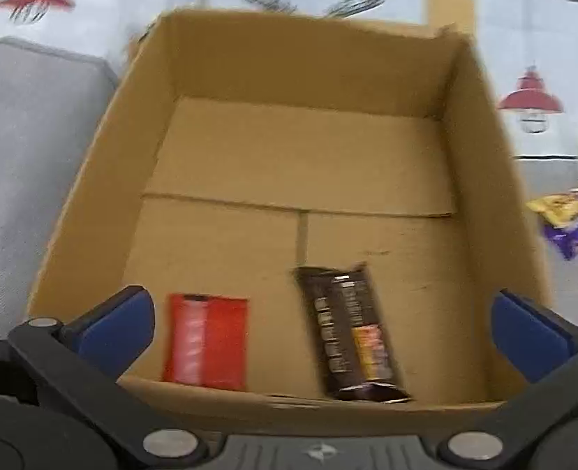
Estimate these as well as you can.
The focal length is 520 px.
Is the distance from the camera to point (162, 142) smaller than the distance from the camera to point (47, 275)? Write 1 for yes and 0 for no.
0

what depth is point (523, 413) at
68 mm

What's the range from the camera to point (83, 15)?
400 mm

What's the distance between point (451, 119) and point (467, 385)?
245 mm

